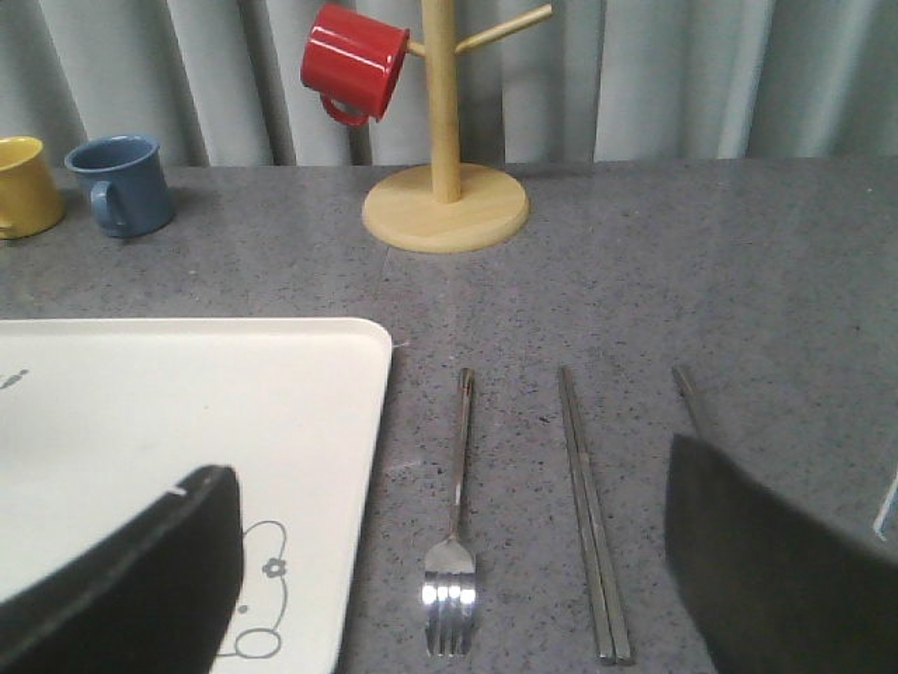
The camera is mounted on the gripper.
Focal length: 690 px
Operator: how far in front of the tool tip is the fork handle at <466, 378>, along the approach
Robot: 301 mm from the fingertips.
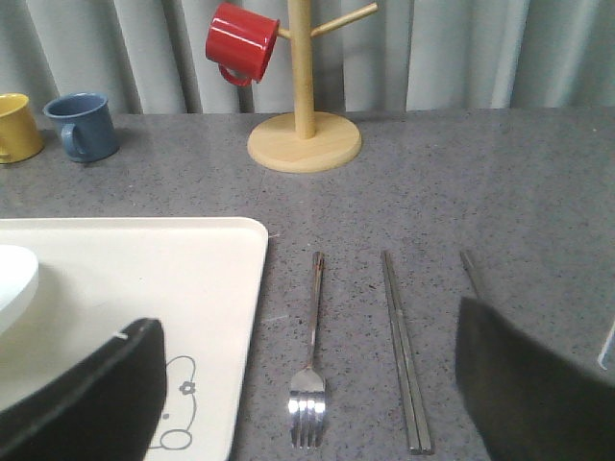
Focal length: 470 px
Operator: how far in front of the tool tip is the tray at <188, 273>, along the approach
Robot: 289 mm from the fingertips.
